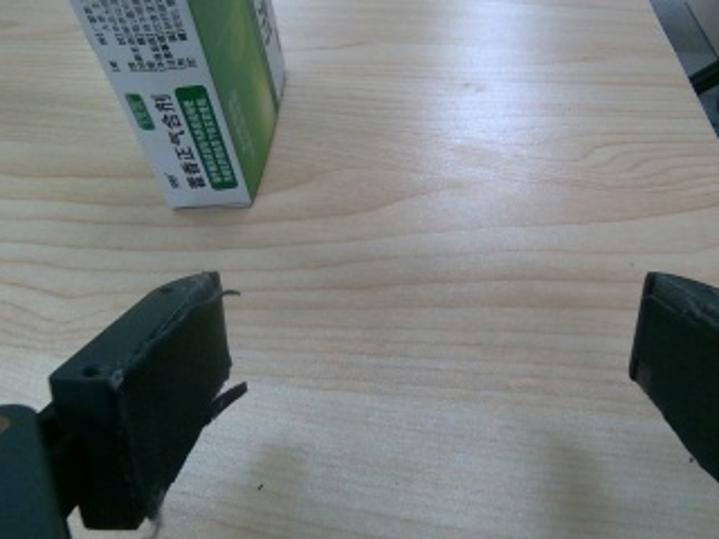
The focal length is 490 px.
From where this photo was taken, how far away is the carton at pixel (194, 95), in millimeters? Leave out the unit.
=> 134
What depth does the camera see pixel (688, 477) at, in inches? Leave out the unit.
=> 4.1
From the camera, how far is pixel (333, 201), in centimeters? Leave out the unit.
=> 16.7
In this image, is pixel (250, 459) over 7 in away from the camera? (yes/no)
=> No
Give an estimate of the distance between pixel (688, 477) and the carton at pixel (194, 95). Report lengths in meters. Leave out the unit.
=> 0.154
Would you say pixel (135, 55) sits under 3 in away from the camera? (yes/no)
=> No
